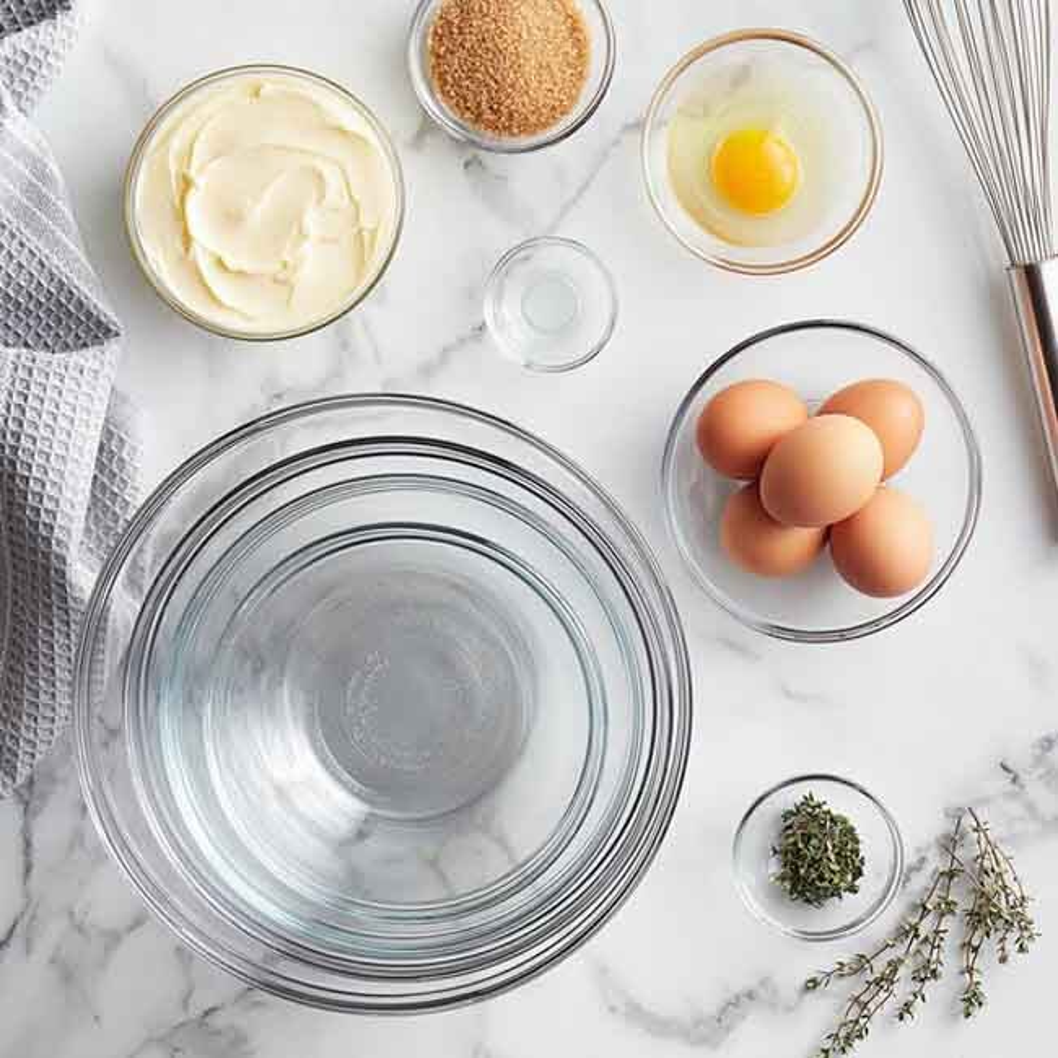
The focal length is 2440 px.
For a 4.1cm opening, is the glass bowl of thyme leaves at pixel (817, 856) narrow enough? True or false? Answer: false
Quick one: depth of the glass bowl of eggs at pixel (822, 480)? A rough figure will do. Answer: 112cm
I need the width of the glass bowl of butter at pixel (264, 202). A rough figure will do. Answer: 13cm
Please check if the glass bowl of eggs at pixel (822, 480)'s width goes beyond 8cm. True or false? Answer: true
